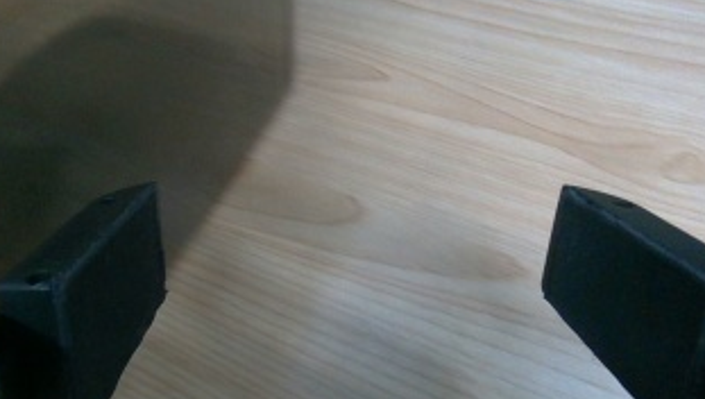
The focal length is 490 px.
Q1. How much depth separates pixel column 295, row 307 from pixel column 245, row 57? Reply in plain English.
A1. Subtracting the depth of pixel column 295, row 307 from that of pixel column 245, row 57 gives 6 centimeters.

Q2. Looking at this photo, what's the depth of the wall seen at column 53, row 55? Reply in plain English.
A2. The wall seen at column 53, row 55 appears at a camera distance of 21 centimeters.

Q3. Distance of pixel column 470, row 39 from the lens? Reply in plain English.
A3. In camera coordinates, pixel column 470, row 39 has a depth of 21 centimeters.

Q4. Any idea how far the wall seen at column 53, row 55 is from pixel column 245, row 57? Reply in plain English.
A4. Measured point to point, the wall seen at column 53, row 55 and pixel column 245, row 57 are 9 centimeters apart.

